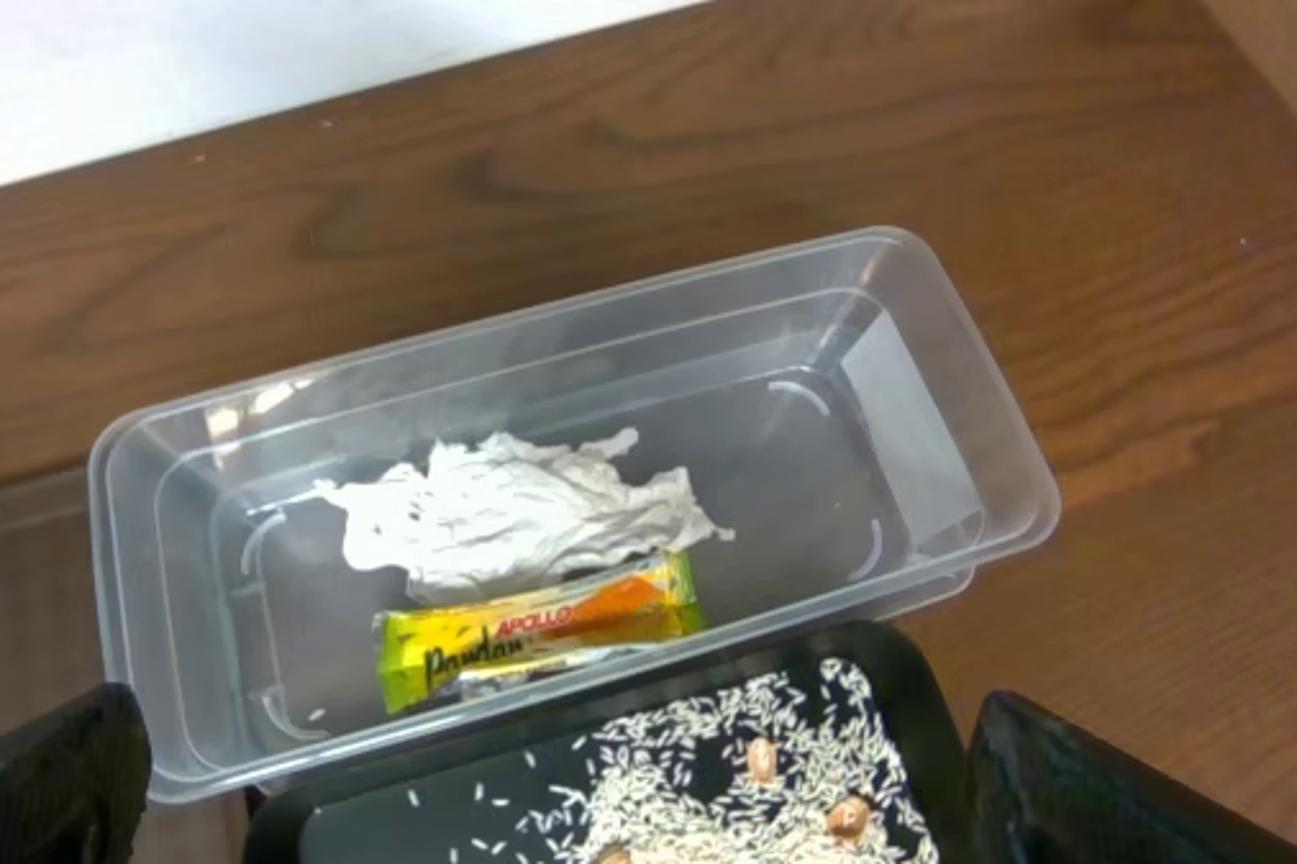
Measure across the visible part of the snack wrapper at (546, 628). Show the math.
Real size: about 13.5 cm
Endpoints: (379, 665), (695, 597)
Size in the image = sqrt((695 - 379)^2 + (665 - 597)^2) = 323 px
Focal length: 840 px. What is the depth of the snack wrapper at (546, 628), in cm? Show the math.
Depth = focal length * real size / size in the image = 840 * 13.5 / 323 = 35.1 cm
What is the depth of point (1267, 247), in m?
0.455
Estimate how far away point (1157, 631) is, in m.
0.379
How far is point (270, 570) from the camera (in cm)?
37.2
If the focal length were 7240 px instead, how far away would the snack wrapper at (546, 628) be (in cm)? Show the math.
Depth = focal length * real size / size in the image = 7240 * 13.5 / 323 = 302.6 cm
